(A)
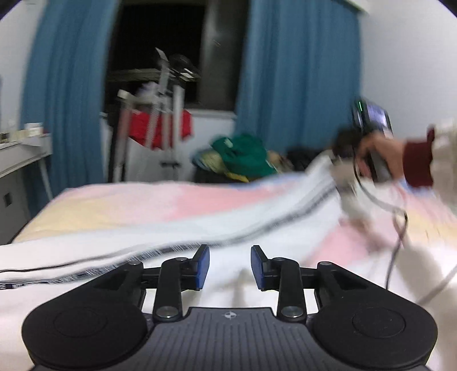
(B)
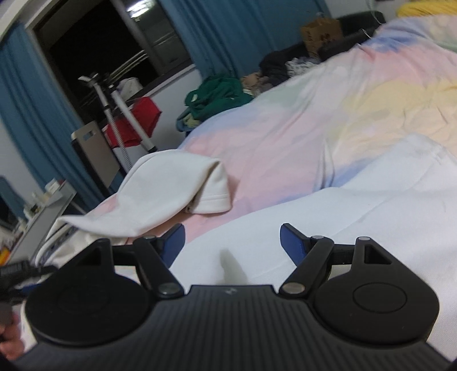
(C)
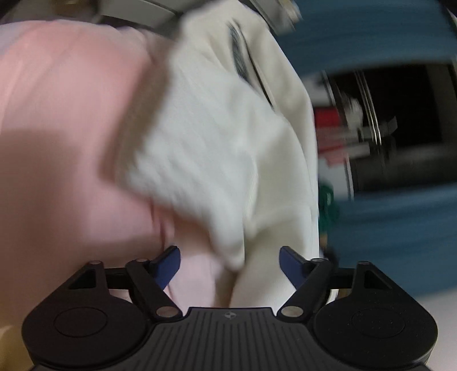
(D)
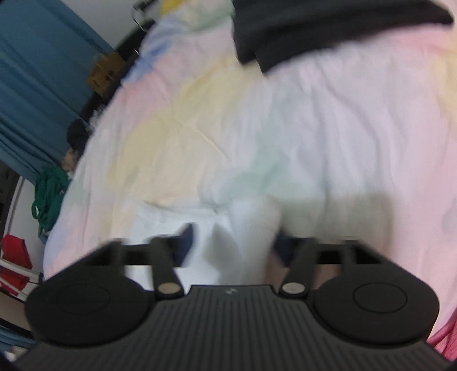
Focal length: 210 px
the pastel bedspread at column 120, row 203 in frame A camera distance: 1.2 feet.
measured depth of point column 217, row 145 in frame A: 4.6 feet.
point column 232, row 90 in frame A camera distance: 5.5 feet.
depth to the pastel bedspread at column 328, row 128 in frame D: 0.7 feet.
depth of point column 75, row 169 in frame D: 3.4 feet.
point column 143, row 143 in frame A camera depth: 4.0 feet.
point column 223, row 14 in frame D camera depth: 1.5 feet.
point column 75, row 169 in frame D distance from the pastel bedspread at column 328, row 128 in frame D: 4.4 feet.
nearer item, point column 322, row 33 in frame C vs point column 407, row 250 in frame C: Point column 322, row 33 in frame C.
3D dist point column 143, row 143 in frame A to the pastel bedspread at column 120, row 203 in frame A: 3.1 feet.
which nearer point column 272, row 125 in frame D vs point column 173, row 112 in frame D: Point column 272, row 125 in frame D.
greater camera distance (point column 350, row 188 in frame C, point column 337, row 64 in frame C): Point column 350, row 188 in frame C.
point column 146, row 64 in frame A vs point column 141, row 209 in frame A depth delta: 3.7 feet.
